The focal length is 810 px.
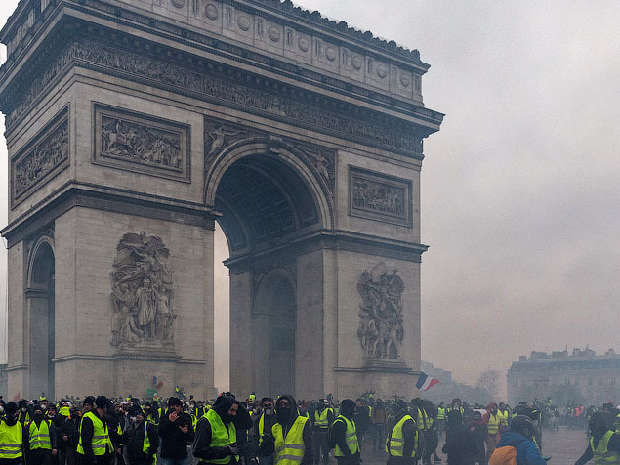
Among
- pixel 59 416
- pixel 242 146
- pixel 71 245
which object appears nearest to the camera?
pixel 59 416

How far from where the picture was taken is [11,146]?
39186mm

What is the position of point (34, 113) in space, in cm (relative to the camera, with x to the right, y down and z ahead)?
(-1219, -525, 3570)

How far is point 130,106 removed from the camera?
32.6 meters

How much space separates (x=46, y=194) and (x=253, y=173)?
10.2 m

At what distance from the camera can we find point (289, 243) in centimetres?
4061

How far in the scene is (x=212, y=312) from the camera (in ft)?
111

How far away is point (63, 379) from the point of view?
98.8 ft

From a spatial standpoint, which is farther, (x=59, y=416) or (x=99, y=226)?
(x=99, y=226)

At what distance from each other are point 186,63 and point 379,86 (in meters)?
11.8

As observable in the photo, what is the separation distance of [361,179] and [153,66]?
12.4 meters

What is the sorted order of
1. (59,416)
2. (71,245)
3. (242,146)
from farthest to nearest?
(242,146), (71,245), (59,416)

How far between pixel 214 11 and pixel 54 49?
7327 millimetres

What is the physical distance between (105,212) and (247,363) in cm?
1411

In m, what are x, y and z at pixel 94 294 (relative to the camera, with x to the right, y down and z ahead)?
(-8.14, 2.34, 30.28)

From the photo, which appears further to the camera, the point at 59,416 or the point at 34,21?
the point at 34,21

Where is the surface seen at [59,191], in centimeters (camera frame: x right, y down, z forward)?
(-989, -160, 3172)

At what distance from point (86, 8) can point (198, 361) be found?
1450 centimetres

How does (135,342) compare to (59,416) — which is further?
(135,342)

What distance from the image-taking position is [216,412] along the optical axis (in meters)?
10.1

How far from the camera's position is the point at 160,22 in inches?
1313

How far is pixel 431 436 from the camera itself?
76.2 feet

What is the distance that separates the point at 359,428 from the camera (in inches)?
952
